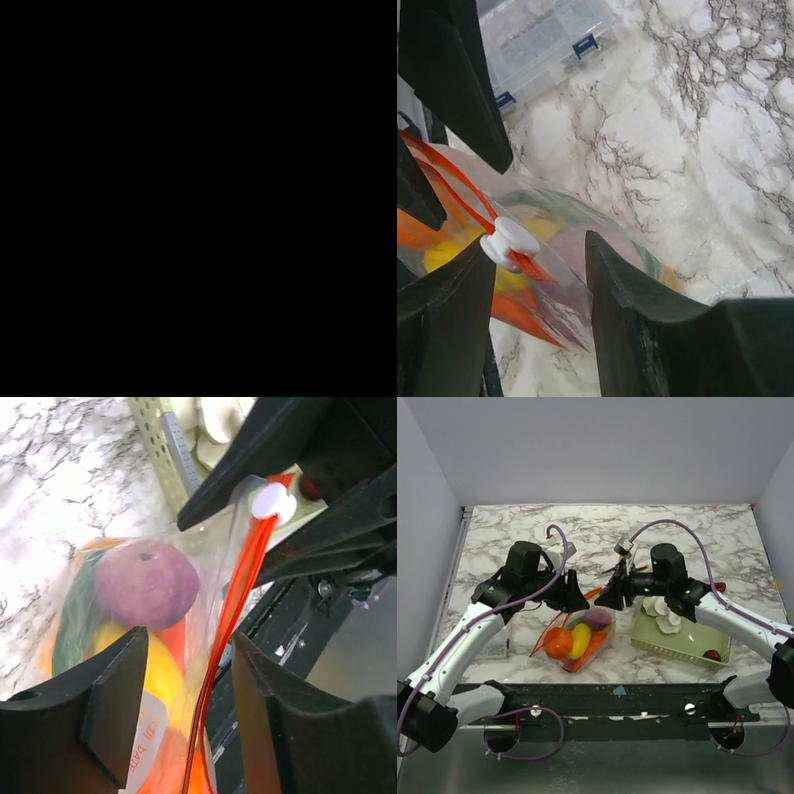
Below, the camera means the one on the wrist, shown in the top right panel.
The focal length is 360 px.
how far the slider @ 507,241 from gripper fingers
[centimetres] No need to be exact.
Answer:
Roughly 4 centimetres.
